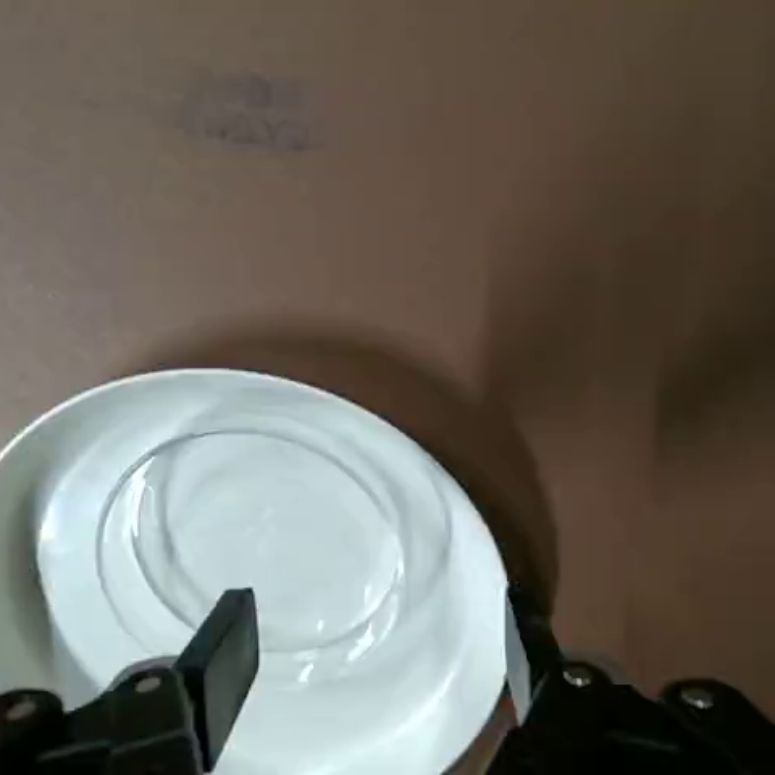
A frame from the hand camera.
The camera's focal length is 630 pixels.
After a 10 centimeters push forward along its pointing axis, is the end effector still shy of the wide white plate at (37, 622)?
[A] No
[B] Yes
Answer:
[A]
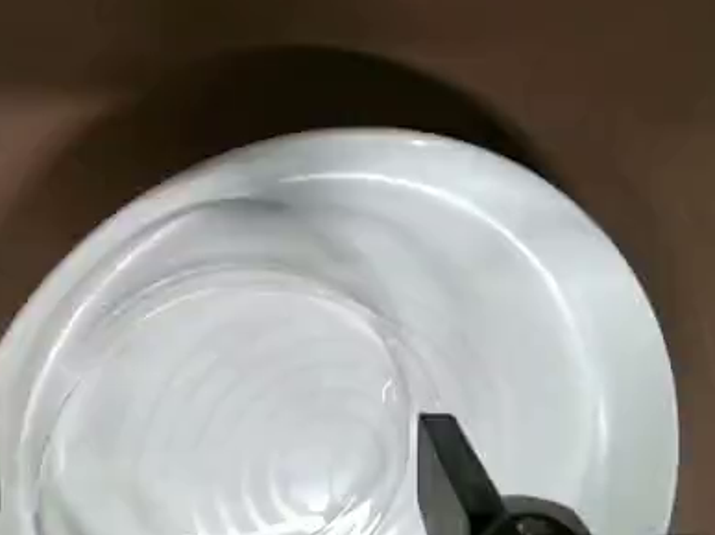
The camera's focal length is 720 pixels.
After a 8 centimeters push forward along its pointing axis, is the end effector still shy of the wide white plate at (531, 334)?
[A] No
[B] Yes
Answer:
[A]
